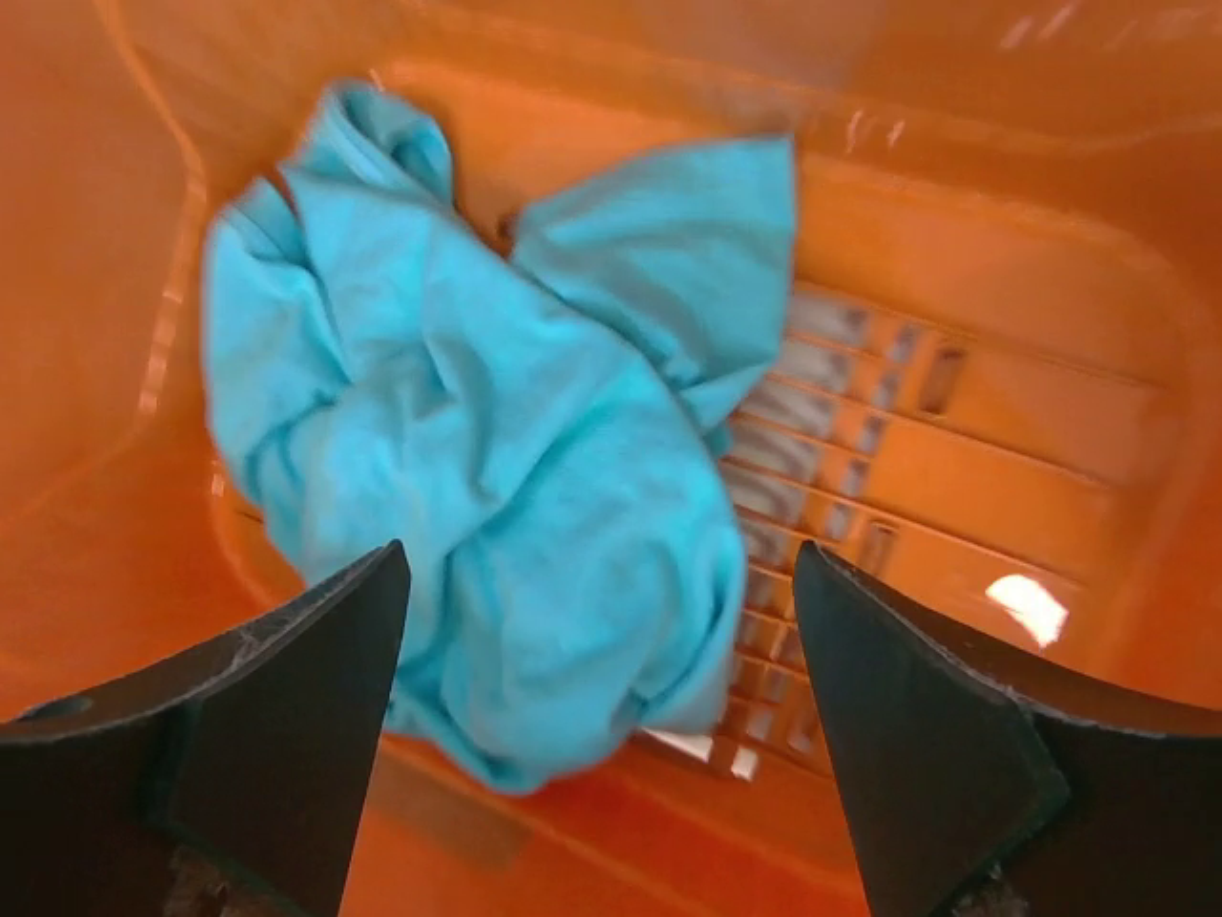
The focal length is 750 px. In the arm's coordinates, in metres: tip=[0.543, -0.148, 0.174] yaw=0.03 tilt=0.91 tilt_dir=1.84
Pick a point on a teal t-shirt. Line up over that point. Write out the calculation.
Teal t-shirt: at (516, 478)
Where the gripper would land: (683, 530)
Offset right in the picture: about -0.053 m
Offset up in the picture: about 0.017 m
Picture right, in the arm's axes = (cos(yaw), sin(yaw)) = (cos(0.03), sin(0.03)) = (1.000, 0.030)
Picture up, in the arm's axes = (-sin(yaw), cos(yaw)) = (-0.030, 1.000)
Move = offset right * picture right + offset up * picture up = -0.053 * (1.000, 0.030) + 0.017 * (-0.030, 1.000) = (-0.054, 0.015) m
New position = tip + move = (0.543, -0.148) + (-0.054, 0.015) = (0.489, -0.133) m
Distance to move = sqrt((-0.054)^2 + 0.015^2) = 0.056 m
Lined up before the move (within 0.02 m)? 0.056 >= 0.02, so no
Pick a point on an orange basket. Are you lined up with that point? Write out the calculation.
Orange basket: at (1070, 115)
Where the gripper would land: (683, 530)
Offset right in the picture: about 0.102 m
Offset up in the picture: about 0.106 m
Picture right, in the arm's axes = (cos(yaw), sin(yaw)) = (cos(0.03), sin(0.03)) = (1.000, 0.030)
Picture up, in the arm's axes = (-sin(yaw), cos(yaw)) = (-0.030, 1.000)
Move = offset right * picture right + offset up * picture up = 0.102 * (1.000, 0.030) + 0.106 * (-0.030, 1.000) = (0.099, 0.109) m
New position = tip + move = (0.543, -0.148) + (0.099, 0.109) = (0.642, -0.039) m
Distance to move = sqrt(0.099^2 + 0.109^2) = 0.147 m
Lined up (within 0.02 m)? 0.147 >= 0.02, so no
